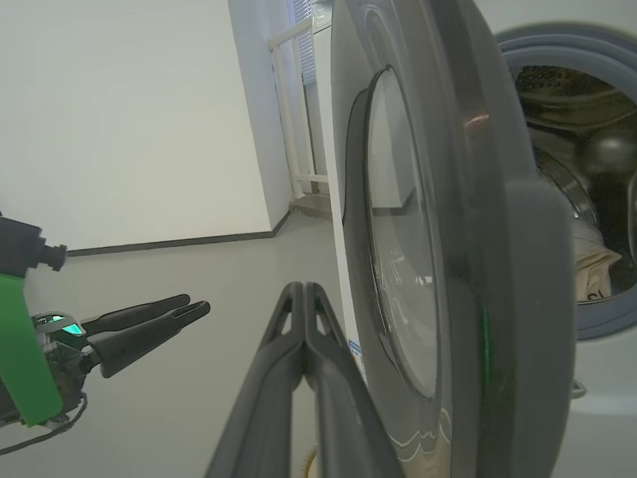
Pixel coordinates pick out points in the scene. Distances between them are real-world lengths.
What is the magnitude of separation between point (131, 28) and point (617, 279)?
239.5 centimetres

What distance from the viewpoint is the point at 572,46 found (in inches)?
10.67

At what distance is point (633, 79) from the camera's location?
0.249 meters

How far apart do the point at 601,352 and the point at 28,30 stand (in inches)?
98.75

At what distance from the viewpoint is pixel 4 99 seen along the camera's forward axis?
1664 millimetres

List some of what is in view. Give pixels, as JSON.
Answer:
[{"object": "door", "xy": [467, 232]}]

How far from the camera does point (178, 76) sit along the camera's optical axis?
187.3 centimetres

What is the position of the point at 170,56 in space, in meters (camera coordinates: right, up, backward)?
(-0.865, 1.077, -1.826)

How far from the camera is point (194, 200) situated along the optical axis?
1844mm

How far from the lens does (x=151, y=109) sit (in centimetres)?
187.8

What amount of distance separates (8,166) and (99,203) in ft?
1.950

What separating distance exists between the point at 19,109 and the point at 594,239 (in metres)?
2.534

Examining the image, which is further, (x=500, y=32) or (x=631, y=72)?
(x=500, y=32)

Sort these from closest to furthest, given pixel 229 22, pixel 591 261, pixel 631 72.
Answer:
pixel 631 72, pixel 591 261, pixel 229 22

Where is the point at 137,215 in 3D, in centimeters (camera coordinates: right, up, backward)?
(-108.7, 14.1, -186.9)

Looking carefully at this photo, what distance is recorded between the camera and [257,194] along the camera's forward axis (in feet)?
5.849

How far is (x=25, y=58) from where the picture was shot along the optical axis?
5.244 feet

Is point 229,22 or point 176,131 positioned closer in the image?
point 229,22
